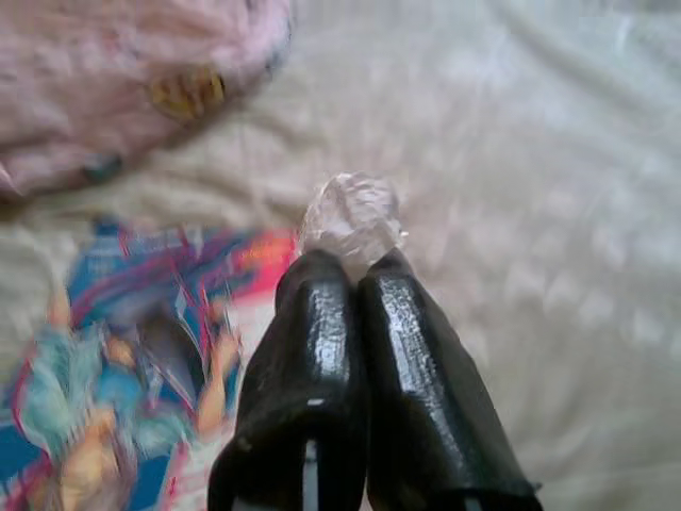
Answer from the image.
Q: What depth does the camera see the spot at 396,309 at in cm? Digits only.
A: 6.7
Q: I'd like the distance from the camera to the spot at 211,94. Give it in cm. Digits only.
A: 40.8
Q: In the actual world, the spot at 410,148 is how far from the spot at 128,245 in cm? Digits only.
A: 25.0
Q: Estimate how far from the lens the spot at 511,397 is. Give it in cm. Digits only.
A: 24.0
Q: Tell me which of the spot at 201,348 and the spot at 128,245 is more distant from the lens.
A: spot at 128,245
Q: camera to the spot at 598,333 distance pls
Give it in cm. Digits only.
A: 26.6
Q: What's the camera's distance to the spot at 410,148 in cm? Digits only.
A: 39.5
